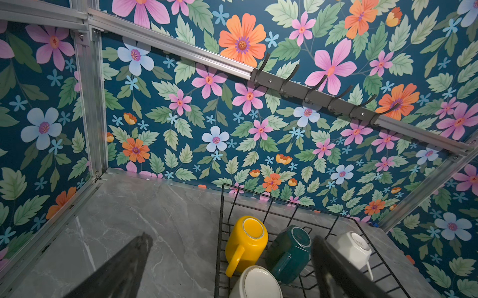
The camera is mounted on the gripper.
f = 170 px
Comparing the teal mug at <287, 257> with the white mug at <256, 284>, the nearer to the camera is the white mug.
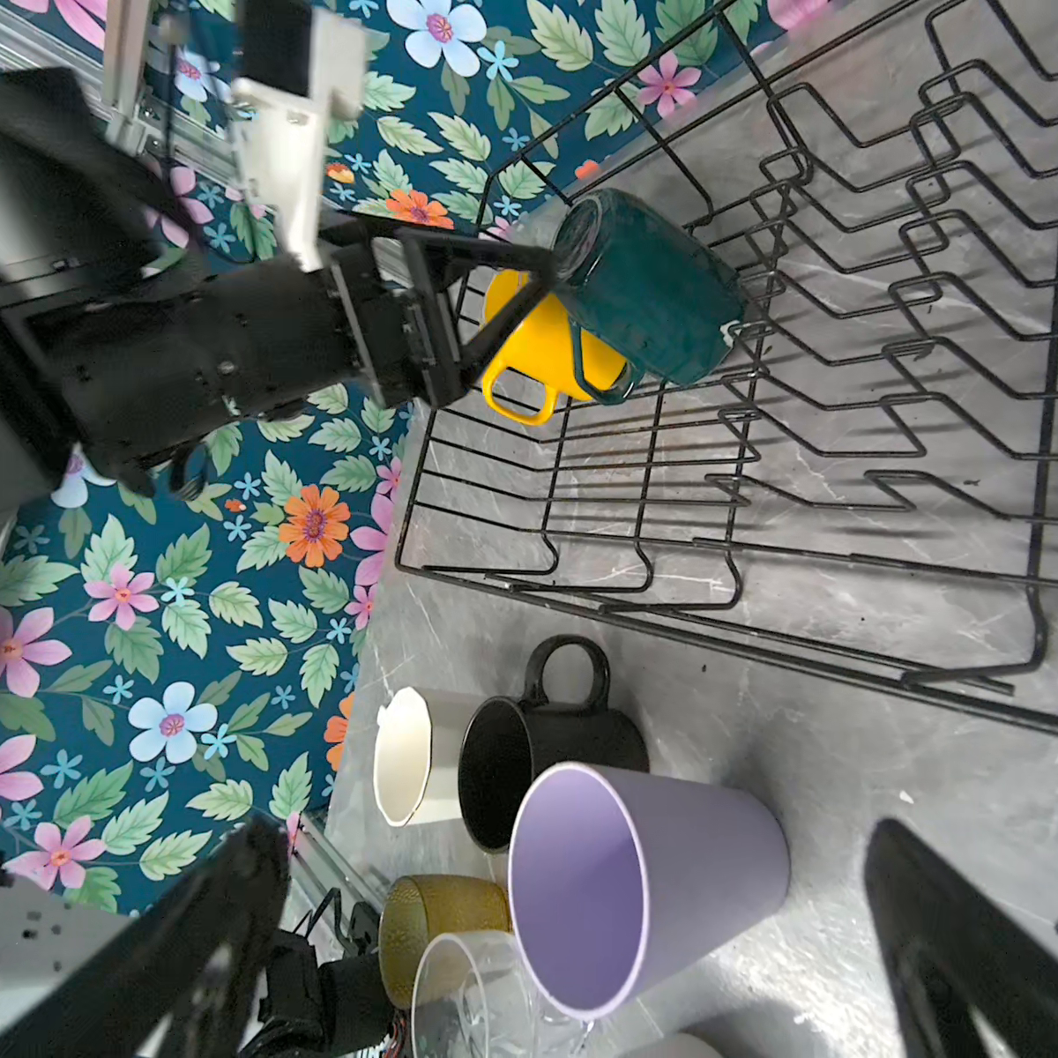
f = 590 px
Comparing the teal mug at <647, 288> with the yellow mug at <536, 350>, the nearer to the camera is the teal mug.
